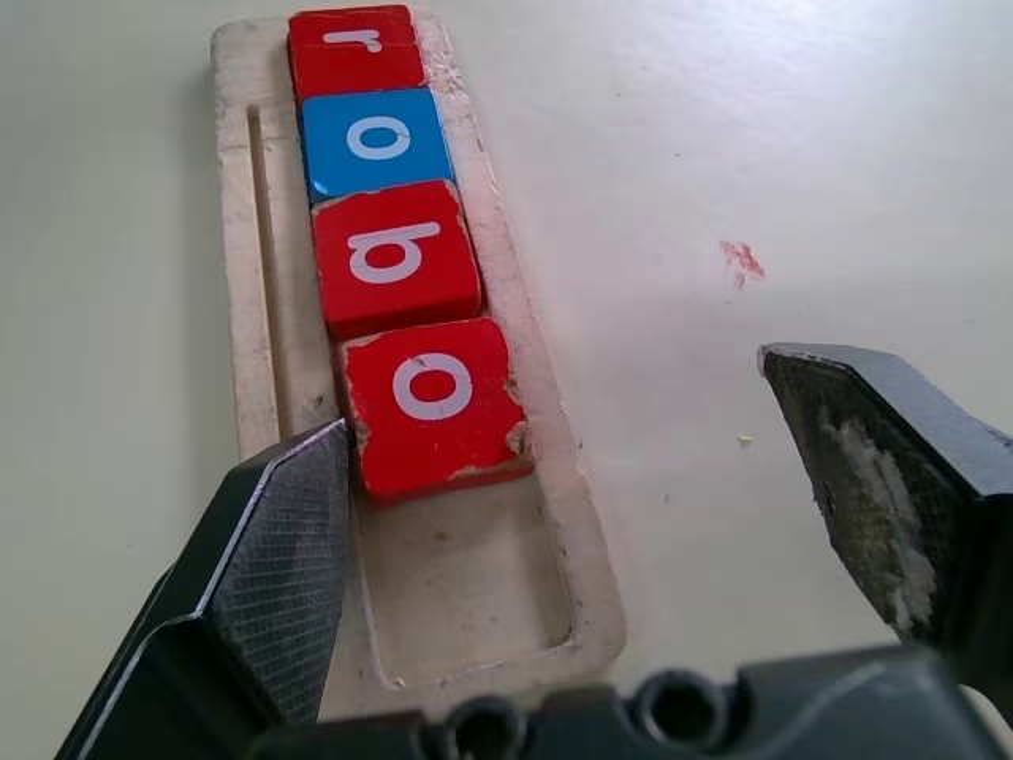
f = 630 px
Prompt: Based on the photo, is the red block at pixel [440, 426] narrow enough to grip with fingers that open to 7 cm?
[a] No
[b] Yes
Response: b

Prompt: If the red tile at pixel [356, 48] had to go to where the blue block at pixel [368, 141] is, what would the move be in the camera's left/right, up/down and forward/back directions?
[a] right 0.6 cm, down 2.8 cm, back 1.4 cm
[b] right 0.6 cm, up 2.8 cm, back 1.4 cm
Response: a

Prompt: On screen, relative to the red block at pixel [440, 426], is the wooden tray at pixel [480, 592] up or down?
[a] down
[b] up
Response: a

